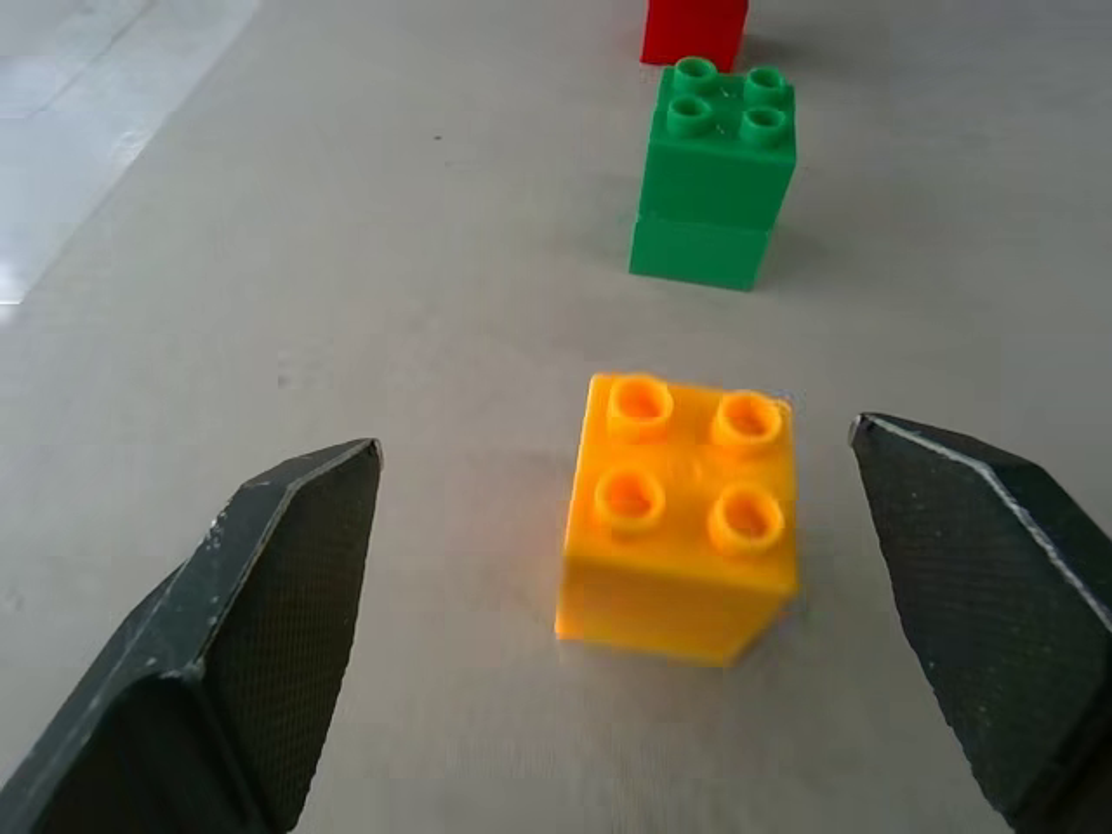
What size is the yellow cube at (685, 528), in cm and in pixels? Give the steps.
Real size ≈ 4.5 cm
Edges: (667, 653), (706, 388)
Size in pixels = √((706 − 667)² + (653 − 388)²) = 268 px
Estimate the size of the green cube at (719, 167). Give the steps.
Real size ≈ 3.4 cm
Edges: (712, 222), (732, 74)
Size in pixels = √((732 − 712)² + (222 − 74)²) = 149 px
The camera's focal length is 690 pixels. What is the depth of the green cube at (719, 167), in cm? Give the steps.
Depth = focal length × real size / size in pixels = 690 × 3.4 / 149 = 15.7 cm
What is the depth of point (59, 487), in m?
0.129
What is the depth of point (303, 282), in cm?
16.3
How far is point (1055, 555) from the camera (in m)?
0.062
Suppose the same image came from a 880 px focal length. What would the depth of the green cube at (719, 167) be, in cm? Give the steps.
Depth = focal length × real size / size in pixels = 880 × 3.4 / 149 = 20.1 cm
